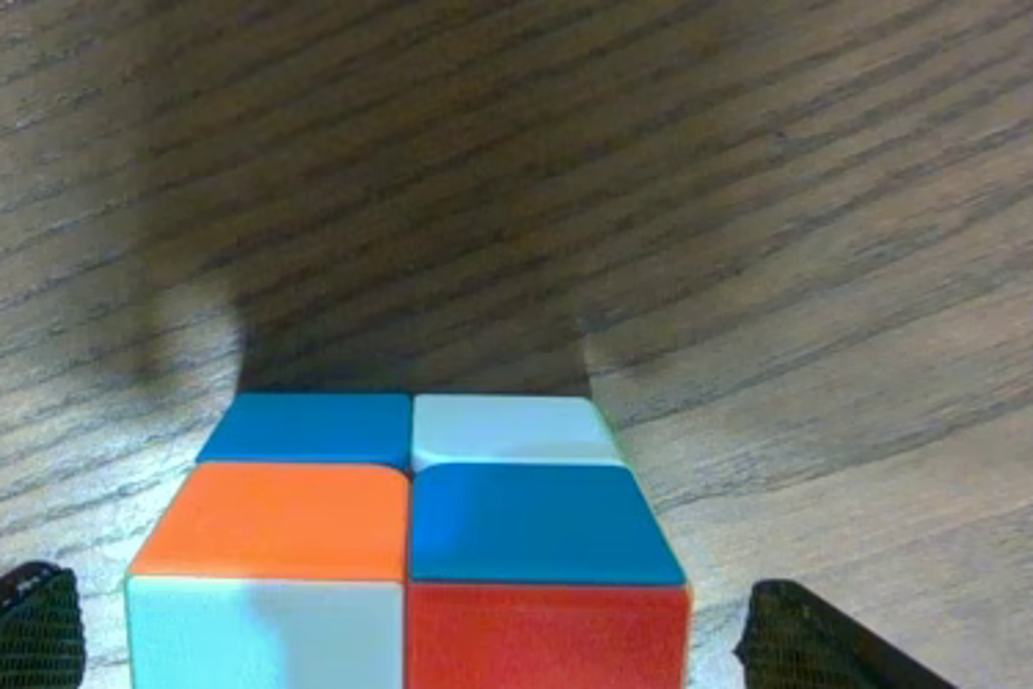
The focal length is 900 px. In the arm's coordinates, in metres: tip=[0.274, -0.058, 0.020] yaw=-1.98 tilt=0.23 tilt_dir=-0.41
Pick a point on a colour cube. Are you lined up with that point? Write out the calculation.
Colour cube: at (409, 638)
Going straight down, the gripper lands at: (403, 644)
Gap right in the image ≈ 0.000 m
Gap up in the image ≈ 0.012 m
Image right, in the arm's axes = (cos(yaw), sin(yaw)) = (cos(-1.98), sin(-1.98)) = (-0.398, -0.917)
Image up, in the arm's axes = (-sin(yaw), cos(yaw)) = (0.917, -0.398)
Move = gap right · image right + gap up · image up = 0.000 · (-0.398, -0.917) + 0.012 · (0.917, -0.398) = (0.011, -0.005) m
Goal = tip + move = (0.274, -0.058) + (0.011, -0.005) = (0.285, -0.063) m
Distance to move = √(0.011² + (-0.005)²) = 0.012 m
Lined up (within 0.02 m)? 0.012 < 0.02, so yes
